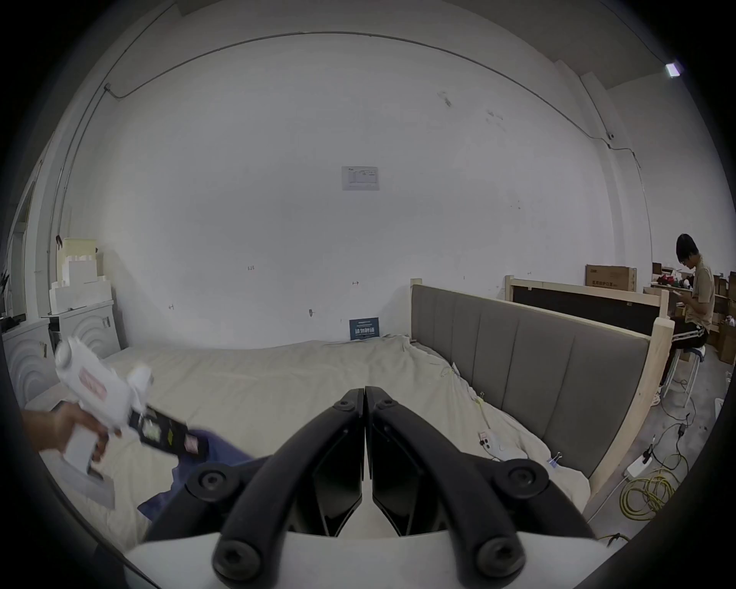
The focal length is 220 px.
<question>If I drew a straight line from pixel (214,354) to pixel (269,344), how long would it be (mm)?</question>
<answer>My estimate is 346 mm.</answer>
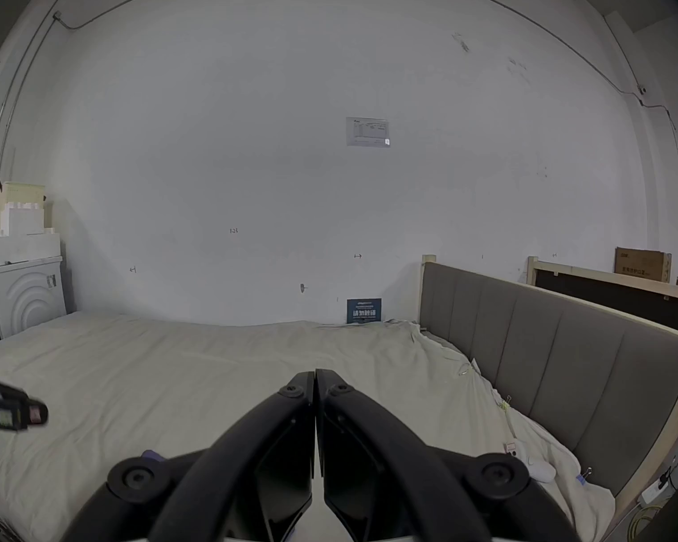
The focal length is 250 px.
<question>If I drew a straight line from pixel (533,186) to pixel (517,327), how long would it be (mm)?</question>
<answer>My estimate is 1345 mm.</answer>
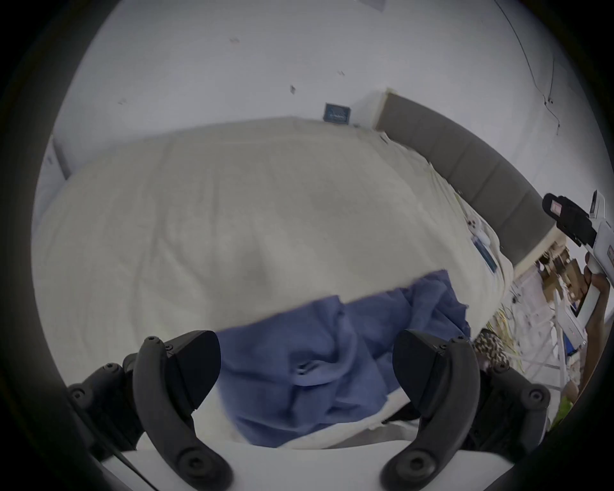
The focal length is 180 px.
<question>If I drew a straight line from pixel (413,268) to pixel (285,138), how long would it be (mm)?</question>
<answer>My estimate is 626 mm.</answer>
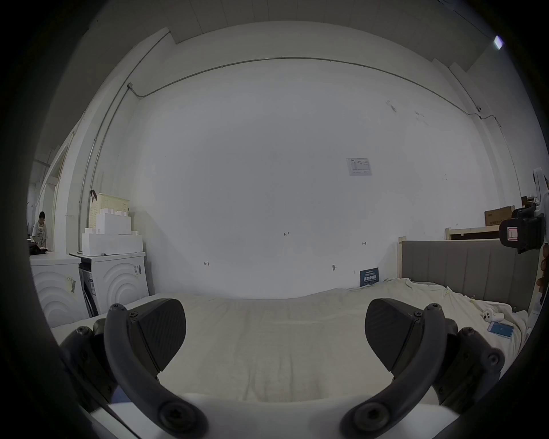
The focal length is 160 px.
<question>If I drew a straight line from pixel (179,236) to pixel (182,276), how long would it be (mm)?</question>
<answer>My estimate is 339 mm.</answer>
